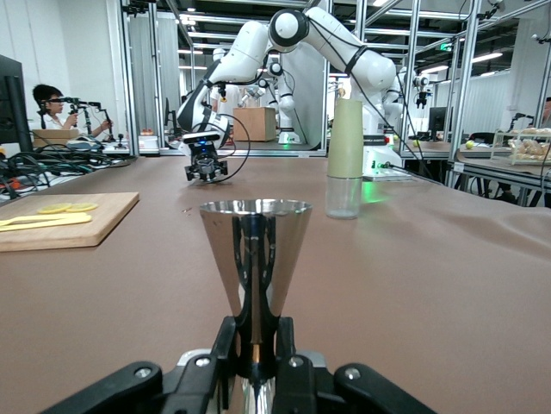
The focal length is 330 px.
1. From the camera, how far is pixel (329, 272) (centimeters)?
42.7 cm
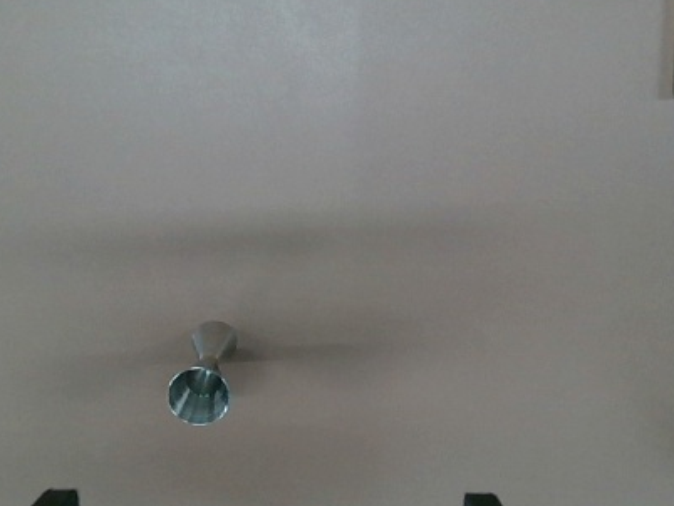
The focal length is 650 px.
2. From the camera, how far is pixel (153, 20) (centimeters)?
52.8 cm
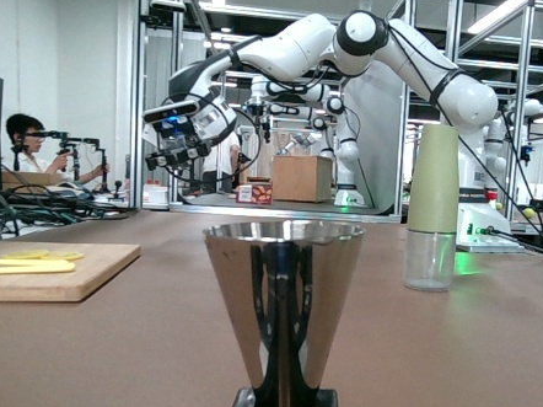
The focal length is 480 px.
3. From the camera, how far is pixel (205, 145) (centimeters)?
103.0 cm
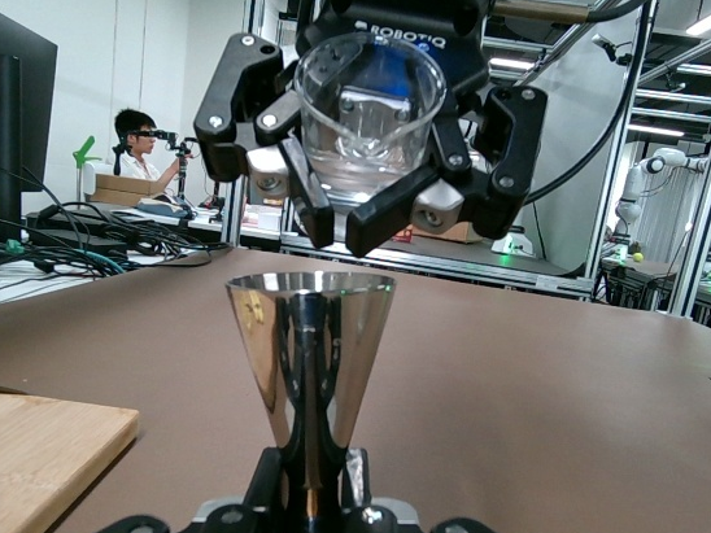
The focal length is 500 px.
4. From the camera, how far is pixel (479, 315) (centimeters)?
93.6 cm
